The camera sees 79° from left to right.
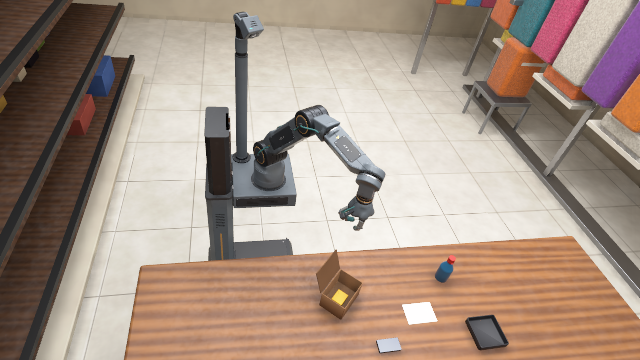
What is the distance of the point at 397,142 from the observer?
12.831ft

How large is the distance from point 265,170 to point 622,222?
3423 millimetres

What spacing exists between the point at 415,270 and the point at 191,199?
6.133 feet

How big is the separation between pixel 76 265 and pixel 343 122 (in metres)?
2.64

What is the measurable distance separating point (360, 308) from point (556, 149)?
11.834 ft

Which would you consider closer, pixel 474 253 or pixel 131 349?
pixel 131 349

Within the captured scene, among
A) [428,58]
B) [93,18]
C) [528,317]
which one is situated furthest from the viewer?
[428,58]

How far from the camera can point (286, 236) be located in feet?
9.37

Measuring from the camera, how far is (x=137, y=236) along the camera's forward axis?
268.3cm

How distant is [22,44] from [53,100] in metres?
0.66

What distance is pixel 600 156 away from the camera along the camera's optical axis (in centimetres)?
422.4

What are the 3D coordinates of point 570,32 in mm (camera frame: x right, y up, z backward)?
(2070, 1219, -3232)

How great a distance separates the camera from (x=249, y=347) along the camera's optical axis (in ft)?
4.78

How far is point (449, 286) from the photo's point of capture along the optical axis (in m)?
1.78

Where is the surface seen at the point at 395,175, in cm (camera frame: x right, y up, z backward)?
(68.1, 4.1, -352.9)

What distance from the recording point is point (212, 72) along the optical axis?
14.548 feet

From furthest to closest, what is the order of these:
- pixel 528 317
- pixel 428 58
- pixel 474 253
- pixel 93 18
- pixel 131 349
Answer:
pixel 428 58 → pixel 93 18 → pixel 474 253 → pixel 528 317 → pixel 131 349

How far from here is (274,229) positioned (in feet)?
9.47

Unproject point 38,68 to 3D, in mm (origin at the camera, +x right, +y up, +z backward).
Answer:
(-1893, 750, -2630)

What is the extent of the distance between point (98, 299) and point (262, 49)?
365.4 cm

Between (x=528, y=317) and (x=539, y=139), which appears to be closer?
(x=528, y=317)

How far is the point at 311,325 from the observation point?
1.55m

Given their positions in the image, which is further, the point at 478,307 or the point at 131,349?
the point at 478,307
